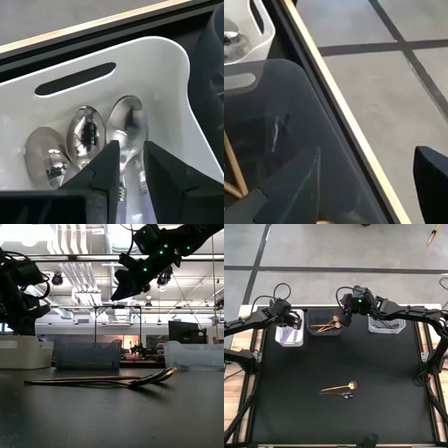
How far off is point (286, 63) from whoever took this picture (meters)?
about 0.31m
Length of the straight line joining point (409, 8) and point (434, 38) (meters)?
about 0.31m
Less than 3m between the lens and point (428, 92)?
yes
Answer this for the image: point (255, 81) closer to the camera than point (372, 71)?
yes
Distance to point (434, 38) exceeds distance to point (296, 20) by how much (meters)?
about 1.58m
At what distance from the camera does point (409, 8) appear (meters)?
about 2.20m
